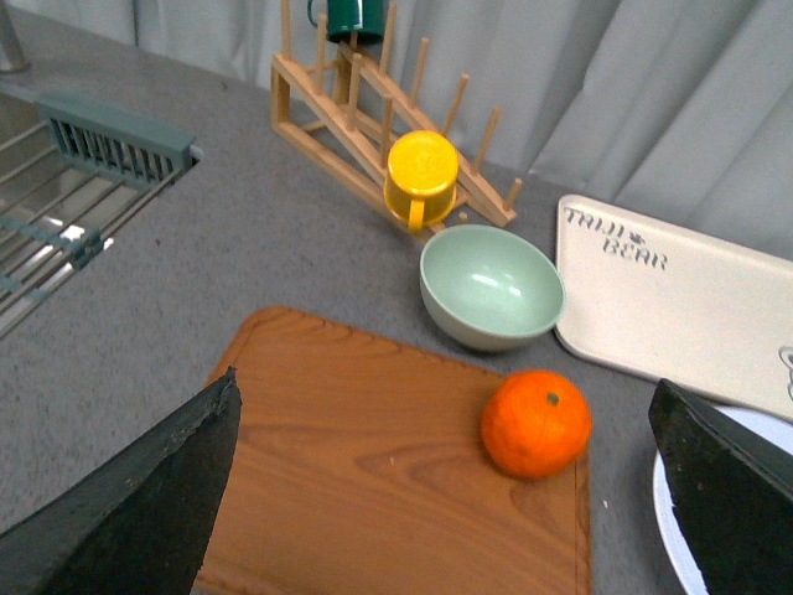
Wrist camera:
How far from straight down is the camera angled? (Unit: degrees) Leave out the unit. 45
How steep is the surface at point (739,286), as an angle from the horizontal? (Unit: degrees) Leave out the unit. 1
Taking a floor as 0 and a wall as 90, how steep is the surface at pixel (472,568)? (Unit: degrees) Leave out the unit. 1
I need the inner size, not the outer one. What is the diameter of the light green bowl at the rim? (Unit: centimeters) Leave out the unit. 13.2
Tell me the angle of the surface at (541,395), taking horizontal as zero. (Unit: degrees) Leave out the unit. 14
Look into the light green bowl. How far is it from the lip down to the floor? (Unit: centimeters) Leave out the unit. 5.0
